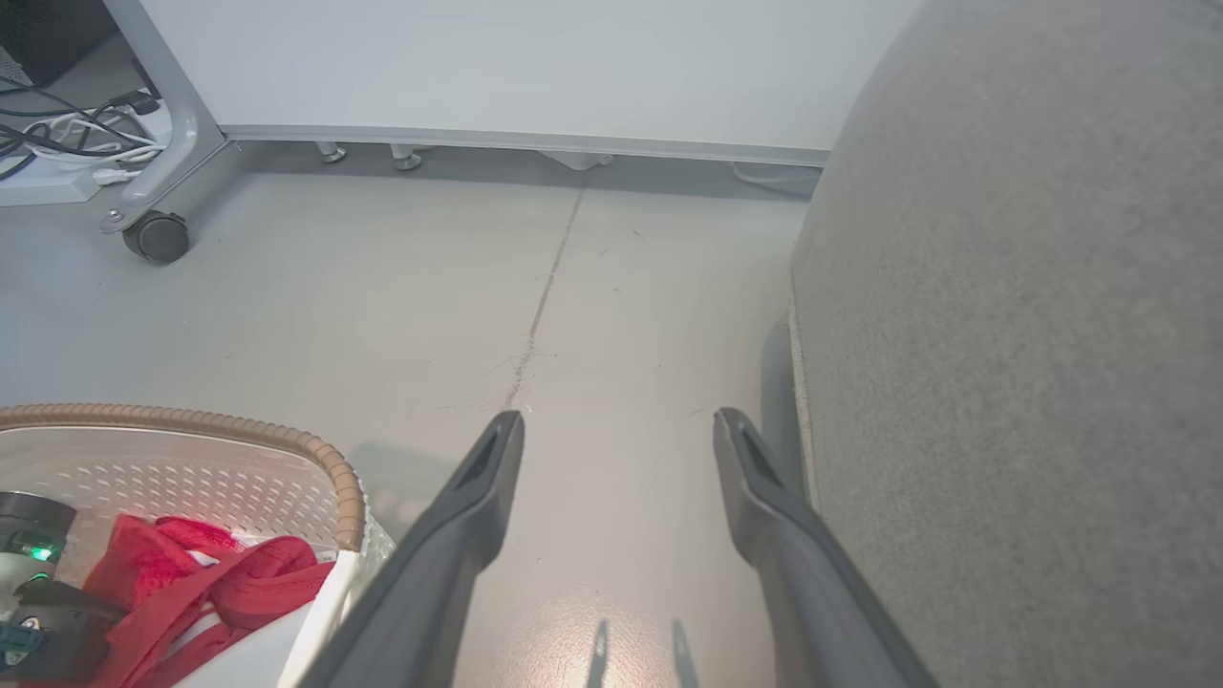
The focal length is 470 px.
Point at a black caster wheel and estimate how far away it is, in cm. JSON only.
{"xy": [157, 236], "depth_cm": 51.6}
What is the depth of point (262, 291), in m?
0.500
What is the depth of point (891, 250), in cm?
18.4
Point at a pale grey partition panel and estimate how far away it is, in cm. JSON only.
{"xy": [526, 67], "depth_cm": 49.6}
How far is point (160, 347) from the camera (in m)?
0.455
